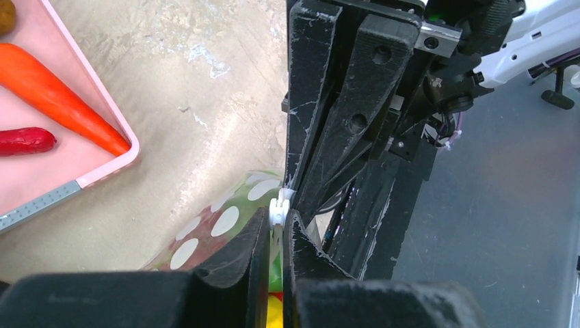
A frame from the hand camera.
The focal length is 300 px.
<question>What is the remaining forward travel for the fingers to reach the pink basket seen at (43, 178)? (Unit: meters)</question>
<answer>about 0.131 meters</answer>
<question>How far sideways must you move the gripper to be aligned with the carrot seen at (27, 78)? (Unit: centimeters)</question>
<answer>left: 27.8 centimeters</answer>
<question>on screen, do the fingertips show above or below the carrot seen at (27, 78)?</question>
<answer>below</answer>
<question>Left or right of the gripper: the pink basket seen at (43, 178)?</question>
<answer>left</answer>
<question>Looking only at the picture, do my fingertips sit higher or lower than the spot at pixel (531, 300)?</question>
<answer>higher</answer>
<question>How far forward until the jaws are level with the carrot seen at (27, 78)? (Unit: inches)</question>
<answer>about 7.8 inches</answer>
